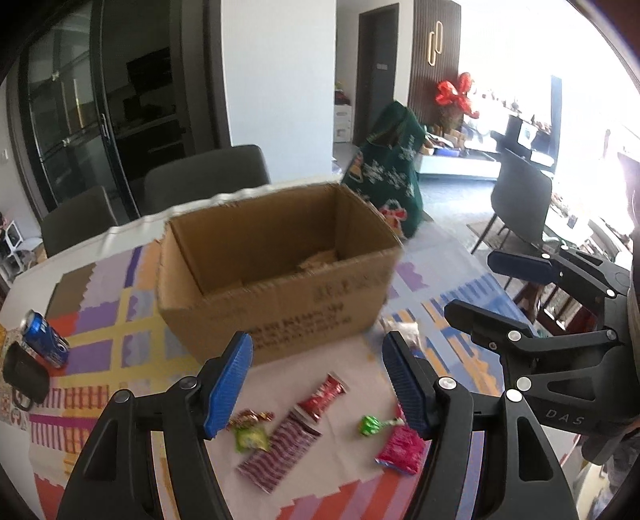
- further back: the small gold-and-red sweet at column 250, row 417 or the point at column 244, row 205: the point at column 244, row 205
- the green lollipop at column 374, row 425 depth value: 22.3cm
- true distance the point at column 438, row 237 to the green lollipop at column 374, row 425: 40.9cm
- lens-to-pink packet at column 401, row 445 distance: 20.7cm
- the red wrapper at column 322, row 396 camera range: 25.0cm
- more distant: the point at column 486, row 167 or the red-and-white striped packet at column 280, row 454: the point at column 486, row 167
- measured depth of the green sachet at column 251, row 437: 21.4cm
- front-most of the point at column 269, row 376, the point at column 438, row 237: the point at column 269, row 376
